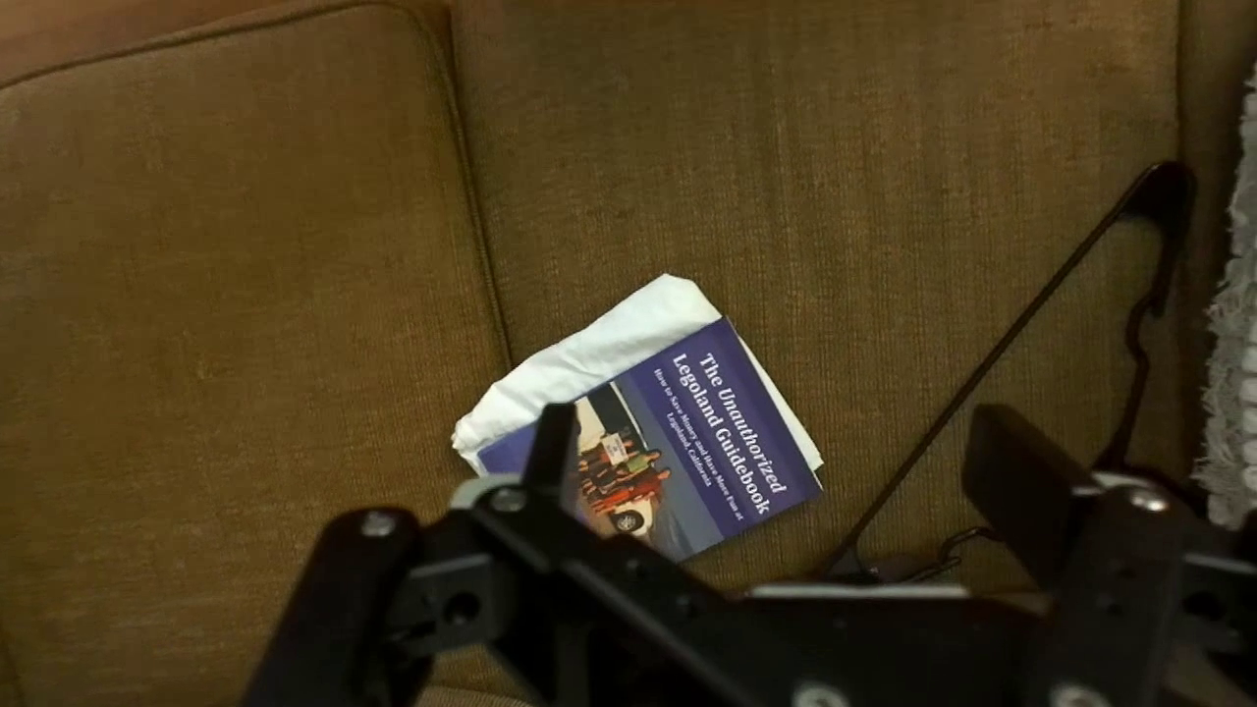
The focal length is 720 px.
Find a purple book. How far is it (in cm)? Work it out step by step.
Pixel: (691, 462)
Opposite edges: (625, 371), (720, 541)
Size in pixels = sqrt((720 - 625)^2 + (541 - 371)^2) = 195 px
Physical size ≈ 15.4 cm
Depth = focal length * physical size / size in pixels = 720 * 15.4 / 195 = 56.9 cm
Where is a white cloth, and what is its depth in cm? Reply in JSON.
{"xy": [665, 310], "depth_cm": 54.8}
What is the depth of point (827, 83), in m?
0.535
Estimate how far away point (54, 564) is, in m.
0.683
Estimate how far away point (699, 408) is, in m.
0.556
